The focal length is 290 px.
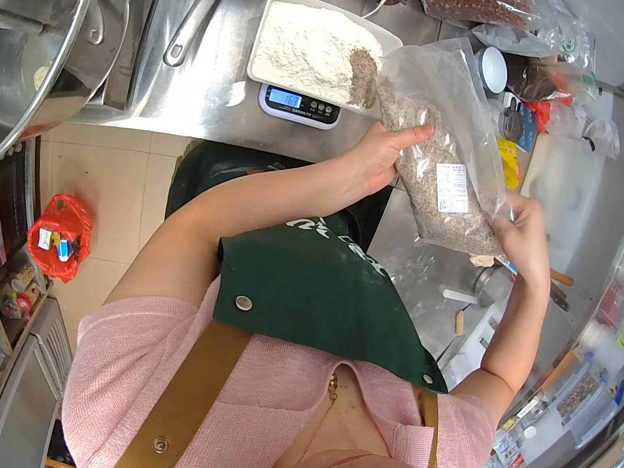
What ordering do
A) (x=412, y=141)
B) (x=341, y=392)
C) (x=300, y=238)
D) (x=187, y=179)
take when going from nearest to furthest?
(x=341, y=392) < (x=300, y=238) < (x=412, y=141) < (x=187, y=179)

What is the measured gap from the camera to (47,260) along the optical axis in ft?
3.042

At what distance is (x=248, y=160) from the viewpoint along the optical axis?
53.0 centimetres

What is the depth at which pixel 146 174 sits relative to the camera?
1.153 meters

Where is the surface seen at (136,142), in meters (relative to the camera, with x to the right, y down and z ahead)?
(-0.755, -0.415, 1.076)

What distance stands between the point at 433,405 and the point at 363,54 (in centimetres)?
43.3

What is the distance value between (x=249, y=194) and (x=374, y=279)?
6.32 inches

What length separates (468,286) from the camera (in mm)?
981

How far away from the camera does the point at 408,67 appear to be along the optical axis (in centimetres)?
29.9

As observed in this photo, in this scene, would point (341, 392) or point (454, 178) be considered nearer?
point (341, 392)

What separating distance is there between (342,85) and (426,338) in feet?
3.202

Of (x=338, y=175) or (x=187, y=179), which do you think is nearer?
(x=338, y=175)

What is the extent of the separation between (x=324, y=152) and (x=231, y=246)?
0.364m

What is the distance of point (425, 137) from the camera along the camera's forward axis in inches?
12.75

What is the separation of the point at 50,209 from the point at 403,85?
52.66 inches

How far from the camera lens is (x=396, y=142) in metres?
0.324

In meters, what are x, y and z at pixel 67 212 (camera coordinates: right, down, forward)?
(-1.019, -0.102, 0.916)

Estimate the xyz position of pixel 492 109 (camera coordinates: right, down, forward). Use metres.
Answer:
(0.466, -0.305, 0.585)

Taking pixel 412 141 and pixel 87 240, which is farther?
pixel 87 240

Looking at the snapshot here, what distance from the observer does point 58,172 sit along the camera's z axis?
0.972m

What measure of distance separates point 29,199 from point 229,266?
54.01 inches

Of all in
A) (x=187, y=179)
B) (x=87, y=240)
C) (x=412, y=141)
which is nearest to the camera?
(x=412, y=141)

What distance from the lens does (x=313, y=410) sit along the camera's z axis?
0.158 meters
